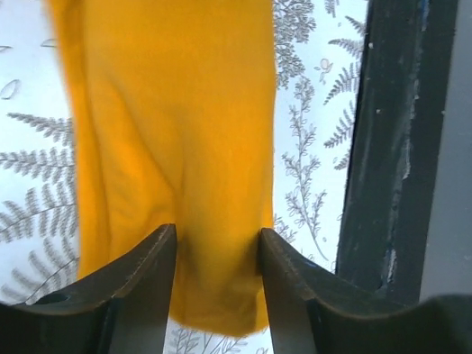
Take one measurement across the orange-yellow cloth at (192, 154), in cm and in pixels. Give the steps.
Physical size ≈ 8.8 cm
Edges: (76, 154), (272, 154)
Size in the image = 272 − 76 = 196 px
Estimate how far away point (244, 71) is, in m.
0.140
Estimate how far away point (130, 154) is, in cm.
15.0
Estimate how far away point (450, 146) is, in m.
0.347
